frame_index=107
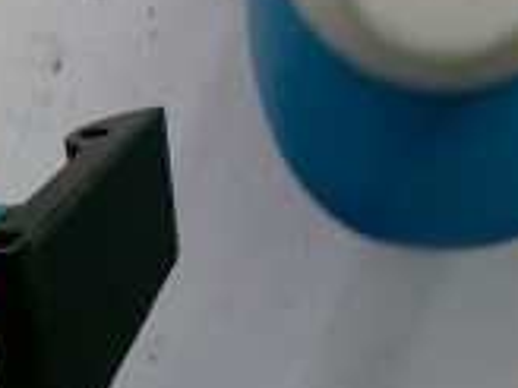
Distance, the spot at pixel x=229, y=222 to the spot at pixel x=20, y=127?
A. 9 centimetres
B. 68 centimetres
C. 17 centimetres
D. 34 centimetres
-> A
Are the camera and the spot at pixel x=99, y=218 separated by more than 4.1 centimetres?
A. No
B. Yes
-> B
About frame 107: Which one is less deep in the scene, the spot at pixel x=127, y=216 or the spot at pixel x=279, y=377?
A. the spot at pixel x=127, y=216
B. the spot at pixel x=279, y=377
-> A
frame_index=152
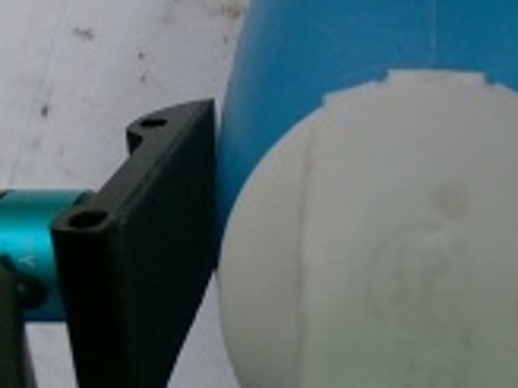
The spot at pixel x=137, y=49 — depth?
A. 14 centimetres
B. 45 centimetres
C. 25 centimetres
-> C
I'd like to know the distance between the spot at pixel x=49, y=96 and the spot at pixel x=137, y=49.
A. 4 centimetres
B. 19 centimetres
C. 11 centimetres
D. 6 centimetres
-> A
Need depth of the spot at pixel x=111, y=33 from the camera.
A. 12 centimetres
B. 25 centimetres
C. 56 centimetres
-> B
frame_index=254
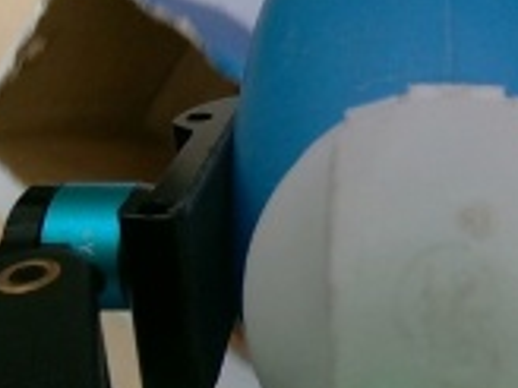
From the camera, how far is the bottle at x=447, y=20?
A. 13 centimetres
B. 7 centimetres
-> B
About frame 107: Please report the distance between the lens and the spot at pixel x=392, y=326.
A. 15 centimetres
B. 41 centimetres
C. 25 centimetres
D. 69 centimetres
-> C
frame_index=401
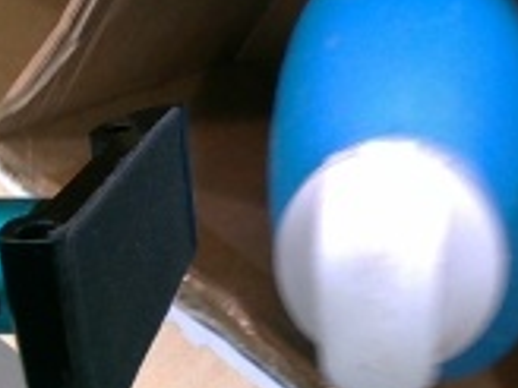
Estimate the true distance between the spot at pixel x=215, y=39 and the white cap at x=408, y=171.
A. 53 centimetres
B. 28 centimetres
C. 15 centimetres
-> C
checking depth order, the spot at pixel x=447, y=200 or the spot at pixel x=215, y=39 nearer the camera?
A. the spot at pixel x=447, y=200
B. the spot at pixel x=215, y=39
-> A
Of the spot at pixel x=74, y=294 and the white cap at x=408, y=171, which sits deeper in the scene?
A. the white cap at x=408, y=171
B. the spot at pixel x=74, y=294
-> A
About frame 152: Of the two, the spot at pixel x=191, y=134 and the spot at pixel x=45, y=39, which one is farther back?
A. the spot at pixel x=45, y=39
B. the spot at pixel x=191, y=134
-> A
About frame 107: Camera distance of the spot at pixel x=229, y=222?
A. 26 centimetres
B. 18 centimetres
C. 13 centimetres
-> A
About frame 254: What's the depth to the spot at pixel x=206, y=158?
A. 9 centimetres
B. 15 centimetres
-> A
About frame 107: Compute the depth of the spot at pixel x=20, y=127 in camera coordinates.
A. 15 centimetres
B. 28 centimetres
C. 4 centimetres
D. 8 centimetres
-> B
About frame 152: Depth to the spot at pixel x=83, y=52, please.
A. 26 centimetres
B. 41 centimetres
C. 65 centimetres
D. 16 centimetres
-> A
